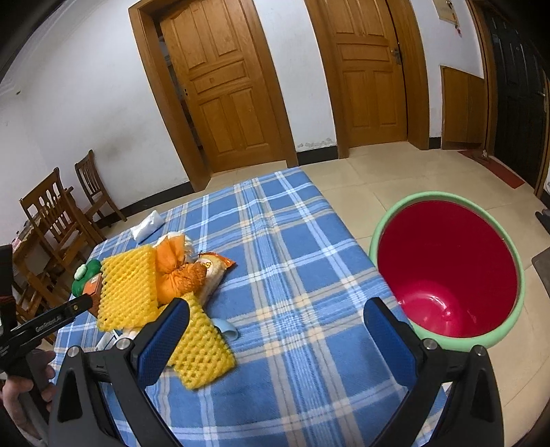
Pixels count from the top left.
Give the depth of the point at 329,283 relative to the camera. Approximately 191 millimeters
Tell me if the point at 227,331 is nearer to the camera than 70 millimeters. No
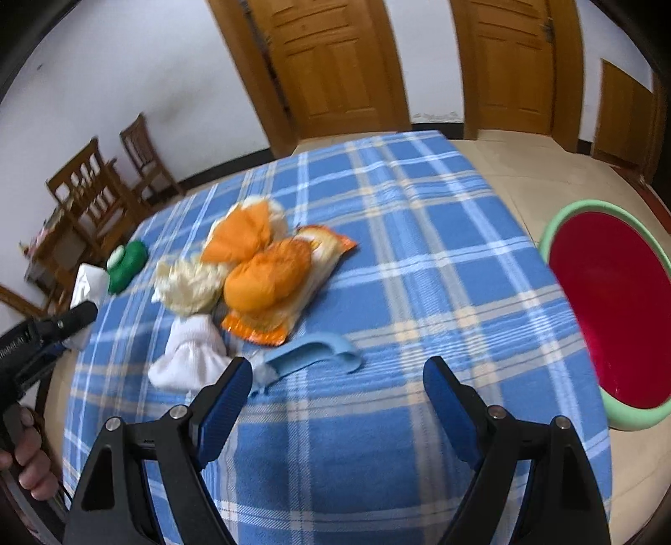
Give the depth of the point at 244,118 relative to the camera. Approximately 1426 millimeters
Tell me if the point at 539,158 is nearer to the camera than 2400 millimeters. Yes
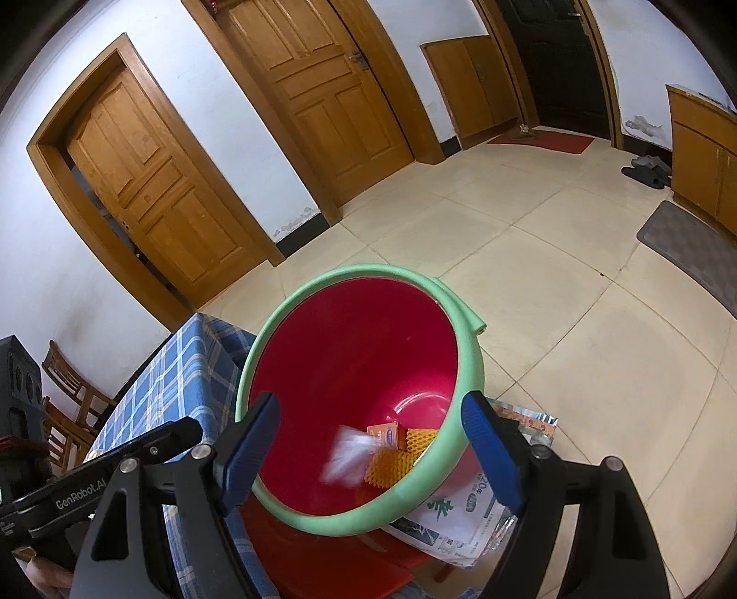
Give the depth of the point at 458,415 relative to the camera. Approximately 150 millimeters
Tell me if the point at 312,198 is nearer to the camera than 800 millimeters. No
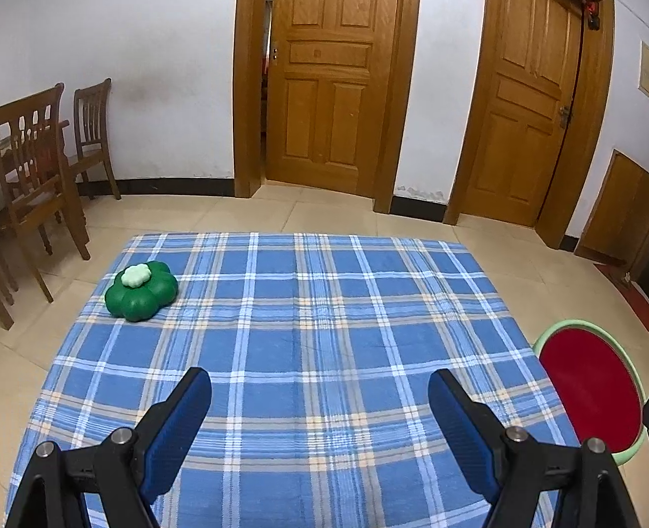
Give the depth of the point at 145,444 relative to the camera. Approximately 60 millimeters
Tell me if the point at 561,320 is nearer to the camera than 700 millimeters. No
